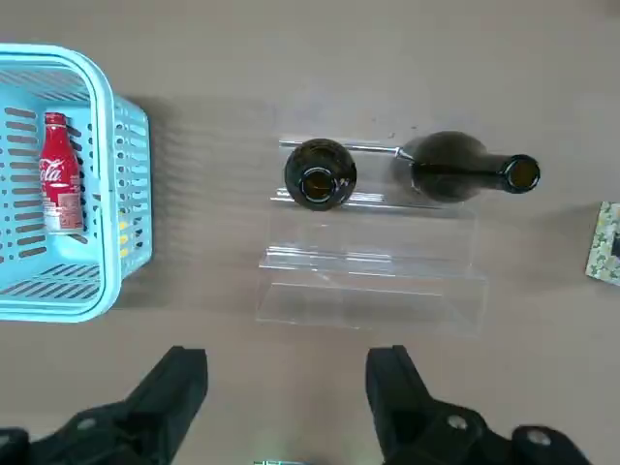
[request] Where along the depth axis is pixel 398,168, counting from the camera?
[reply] Maybe 59 cm.
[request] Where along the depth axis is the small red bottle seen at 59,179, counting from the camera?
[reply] Maybe 56 cm.
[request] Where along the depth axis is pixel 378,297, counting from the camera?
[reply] Maybe 62 cm.
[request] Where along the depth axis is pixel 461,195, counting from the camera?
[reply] Maybe 39 cm.
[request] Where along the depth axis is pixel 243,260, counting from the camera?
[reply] Maybe 62 cm.
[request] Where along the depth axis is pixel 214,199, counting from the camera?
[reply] Maybe 61 cm.
